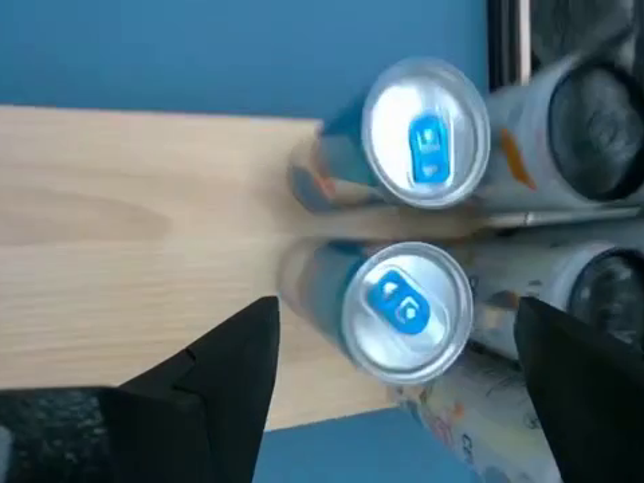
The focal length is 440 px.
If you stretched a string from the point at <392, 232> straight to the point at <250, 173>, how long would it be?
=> 10.0 centimeters.
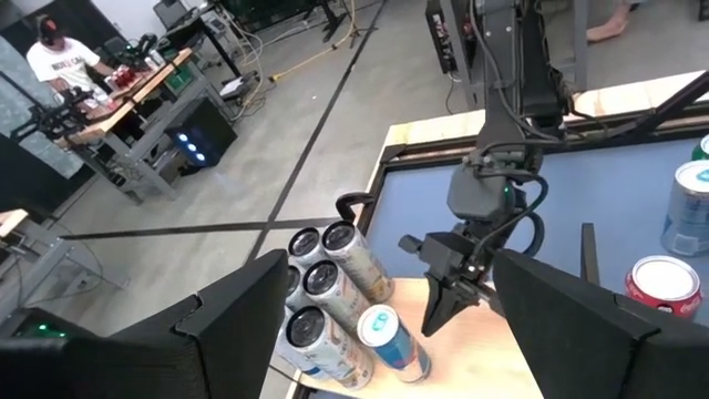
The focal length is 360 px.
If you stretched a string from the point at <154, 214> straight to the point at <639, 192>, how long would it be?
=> 365.6 centimeters.
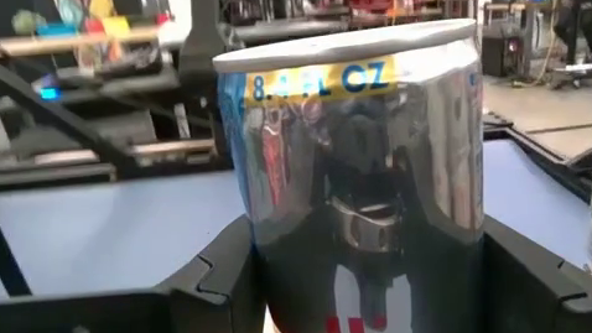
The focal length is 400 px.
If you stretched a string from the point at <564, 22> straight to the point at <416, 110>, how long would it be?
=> 396.4 centimeters.
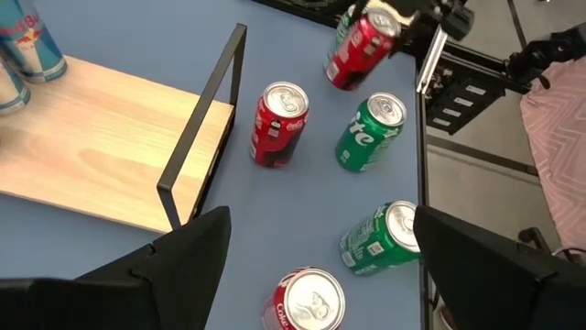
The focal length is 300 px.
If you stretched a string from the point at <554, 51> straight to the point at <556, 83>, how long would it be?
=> 173.2 centimeters.
